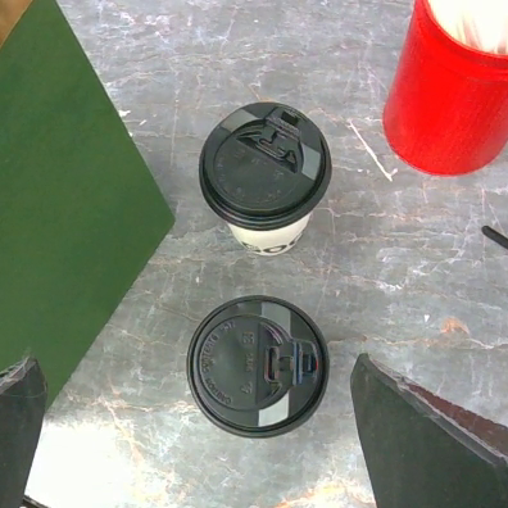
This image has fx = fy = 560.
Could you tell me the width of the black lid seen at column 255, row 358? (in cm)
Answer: Measured across, the black lid seen at column 255, row 358 comes to 8.6 cm.
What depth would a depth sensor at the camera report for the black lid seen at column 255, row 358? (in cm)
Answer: In this image, the depth of the black lid seen at column 255, row 358 is roughly 34.2 cm.
